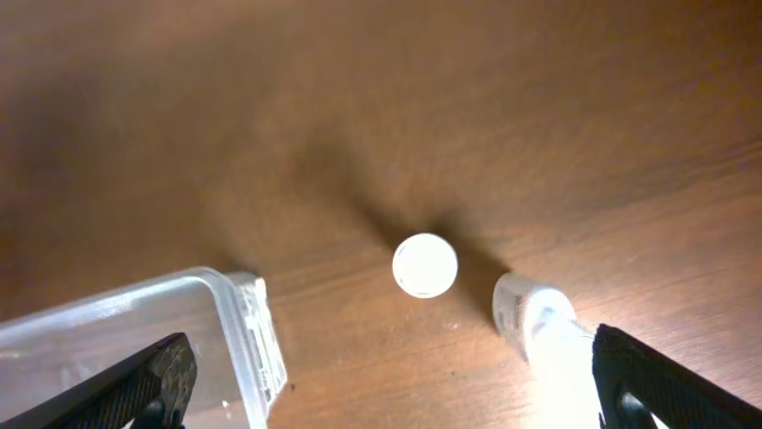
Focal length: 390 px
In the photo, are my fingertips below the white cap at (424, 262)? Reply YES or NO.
YES
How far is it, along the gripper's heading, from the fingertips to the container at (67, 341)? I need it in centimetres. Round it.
20
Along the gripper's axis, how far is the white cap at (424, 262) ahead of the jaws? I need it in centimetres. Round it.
11
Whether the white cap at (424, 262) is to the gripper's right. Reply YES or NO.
YES
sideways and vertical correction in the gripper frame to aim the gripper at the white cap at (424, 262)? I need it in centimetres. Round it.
2 right, 4 down
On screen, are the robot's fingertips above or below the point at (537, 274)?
below
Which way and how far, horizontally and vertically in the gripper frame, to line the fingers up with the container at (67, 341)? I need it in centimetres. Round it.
29 left, 19 down
